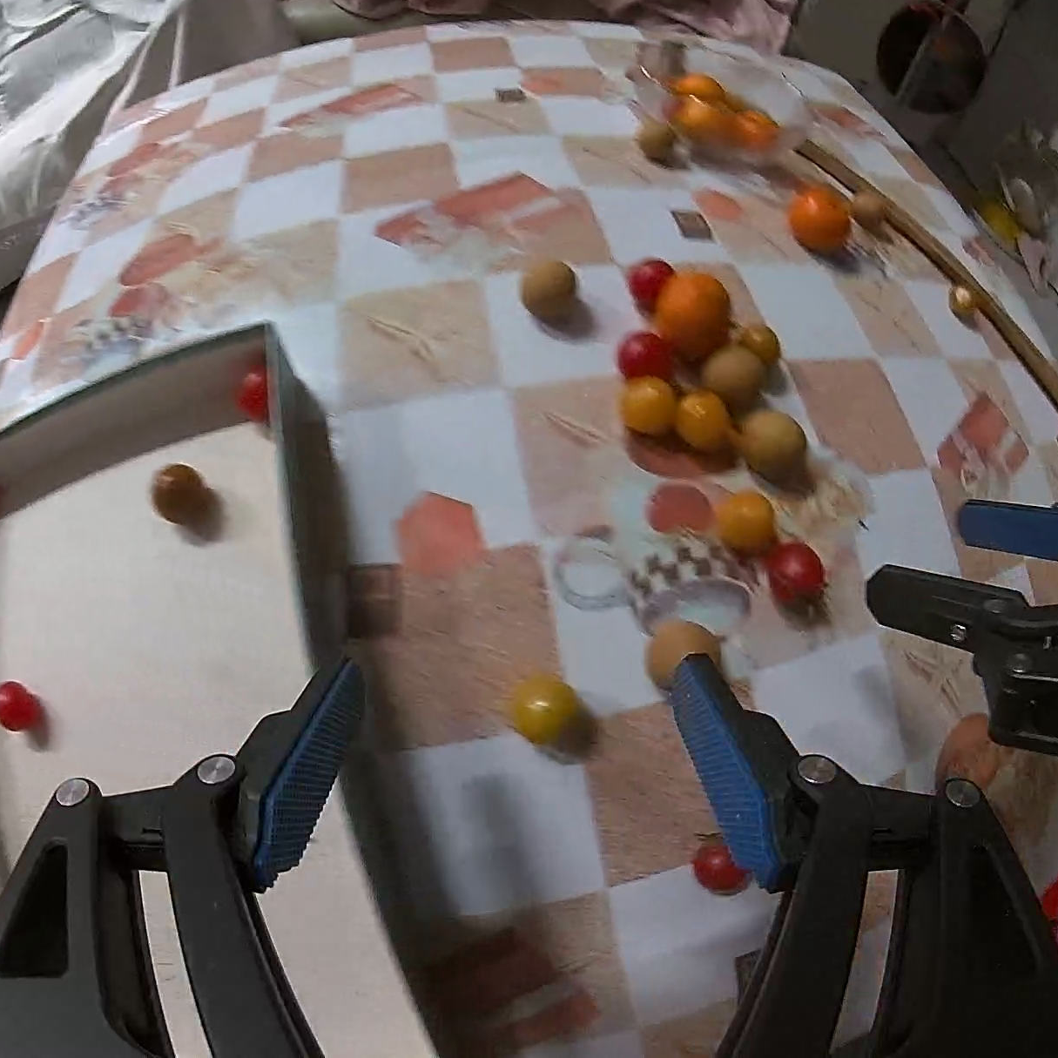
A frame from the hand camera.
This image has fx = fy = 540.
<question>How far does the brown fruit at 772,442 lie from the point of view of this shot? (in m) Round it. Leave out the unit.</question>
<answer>0.18</answer>
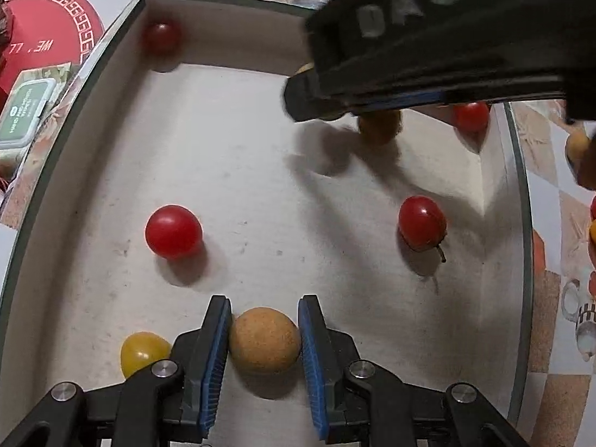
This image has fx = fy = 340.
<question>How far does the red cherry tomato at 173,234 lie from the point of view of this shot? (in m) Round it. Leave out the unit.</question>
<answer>0.12</answer>
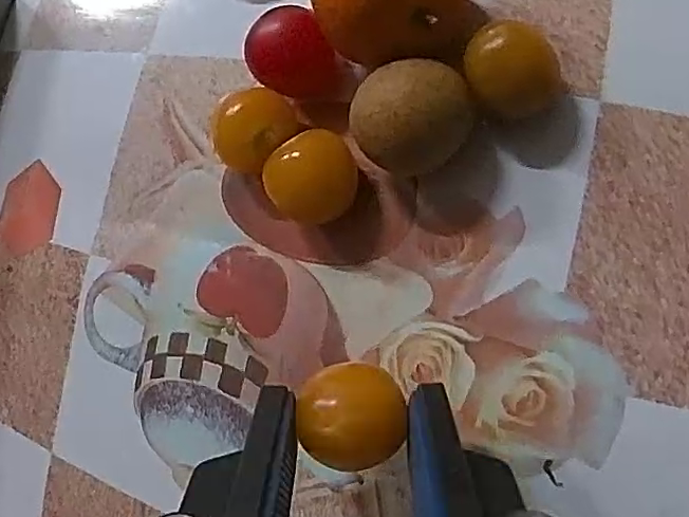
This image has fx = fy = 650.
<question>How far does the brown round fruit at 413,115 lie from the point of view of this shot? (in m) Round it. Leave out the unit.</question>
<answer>0.13</answer>
